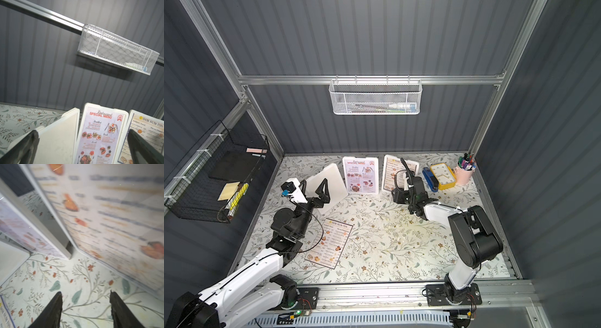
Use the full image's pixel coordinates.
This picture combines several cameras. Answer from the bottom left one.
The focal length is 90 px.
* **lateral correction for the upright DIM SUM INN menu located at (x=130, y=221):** Right.
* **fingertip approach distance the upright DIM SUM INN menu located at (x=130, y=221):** 0.3 in.
